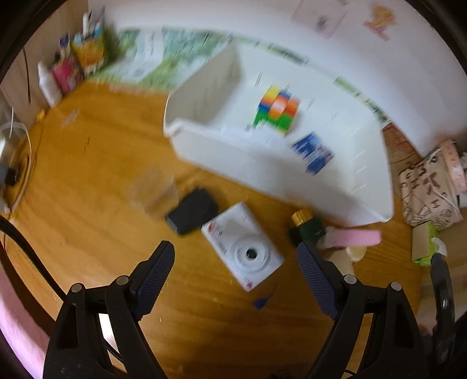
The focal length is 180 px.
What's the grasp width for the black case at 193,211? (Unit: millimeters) Maybe 37 mm.
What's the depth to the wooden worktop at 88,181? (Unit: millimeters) Maybe 197 mm.
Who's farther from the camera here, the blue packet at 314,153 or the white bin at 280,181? The blue packet lies farther out.
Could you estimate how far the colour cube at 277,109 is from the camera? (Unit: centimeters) About 22.3 cm.
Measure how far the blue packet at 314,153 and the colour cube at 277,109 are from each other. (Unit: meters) Estimated: 0.081 m.
